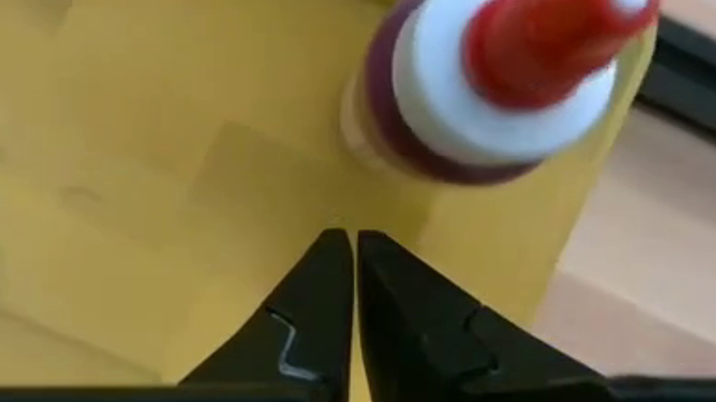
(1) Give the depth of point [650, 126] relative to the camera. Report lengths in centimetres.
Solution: 18.2 cm
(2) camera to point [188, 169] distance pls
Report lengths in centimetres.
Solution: 16.9 cm
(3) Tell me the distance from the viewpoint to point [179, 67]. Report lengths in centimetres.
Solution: 16.8 cm
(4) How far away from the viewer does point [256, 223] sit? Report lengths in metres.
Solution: 0.172 m
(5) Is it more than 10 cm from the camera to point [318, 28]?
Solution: yep
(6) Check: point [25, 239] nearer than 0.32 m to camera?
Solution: yep
